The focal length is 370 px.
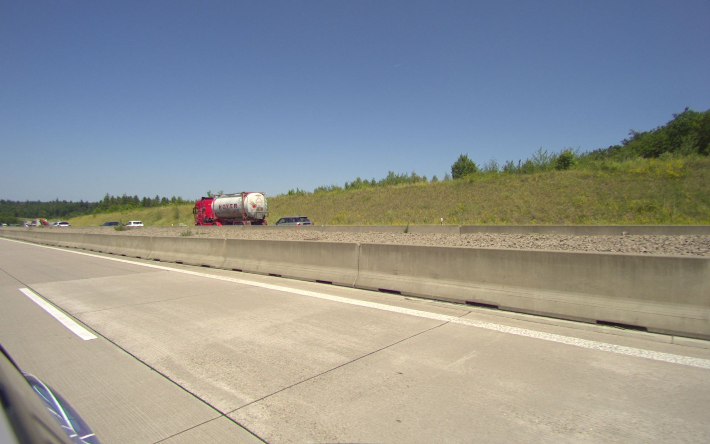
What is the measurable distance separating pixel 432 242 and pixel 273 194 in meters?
29.2

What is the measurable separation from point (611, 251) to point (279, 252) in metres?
7.81

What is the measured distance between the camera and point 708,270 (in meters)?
4.72

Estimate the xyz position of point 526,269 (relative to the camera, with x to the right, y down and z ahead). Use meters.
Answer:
(2.96, 0.80, 6.17)

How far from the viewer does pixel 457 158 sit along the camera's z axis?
43457 mm

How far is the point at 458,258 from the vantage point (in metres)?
6.91

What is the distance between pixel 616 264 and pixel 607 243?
1549 mm

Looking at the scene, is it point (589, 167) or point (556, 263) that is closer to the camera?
point (556, 263)

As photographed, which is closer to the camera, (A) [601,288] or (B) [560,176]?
(A) [601,288]

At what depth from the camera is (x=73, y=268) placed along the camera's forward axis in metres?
12.8

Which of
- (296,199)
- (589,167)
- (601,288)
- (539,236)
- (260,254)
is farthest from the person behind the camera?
(296,199)

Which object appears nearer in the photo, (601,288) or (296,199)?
(601,288)

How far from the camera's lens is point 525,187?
33037 millimetres

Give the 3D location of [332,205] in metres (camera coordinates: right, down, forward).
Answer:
(-2.18, -1.97, 47.50)

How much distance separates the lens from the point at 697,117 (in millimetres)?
65391

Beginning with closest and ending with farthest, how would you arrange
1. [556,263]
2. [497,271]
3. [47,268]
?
[556,263] → [497,271] → [47,268]

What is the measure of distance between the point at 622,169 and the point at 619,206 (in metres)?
5.27

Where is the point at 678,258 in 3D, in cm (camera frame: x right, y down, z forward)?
(435, 48, 488)

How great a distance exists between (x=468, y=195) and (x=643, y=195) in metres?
13.4

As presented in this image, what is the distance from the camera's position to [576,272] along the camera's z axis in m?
5.65

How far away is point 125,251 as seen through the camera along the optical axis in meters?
18.2

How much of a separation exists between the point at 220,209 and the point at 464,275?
3883 cm

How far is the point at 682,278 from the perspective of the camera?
484 cm
